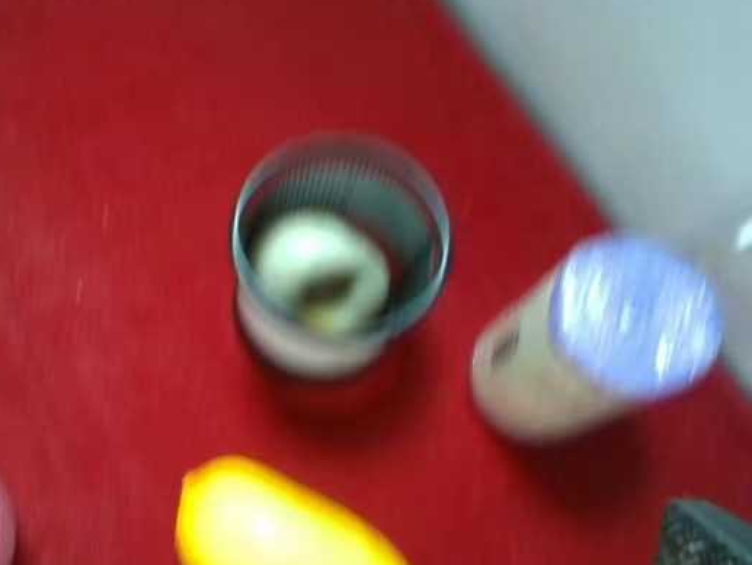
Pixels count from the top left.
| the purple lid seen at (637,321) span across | 6.4 cm |
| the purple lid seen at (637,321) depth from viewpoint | 32.9 cm |
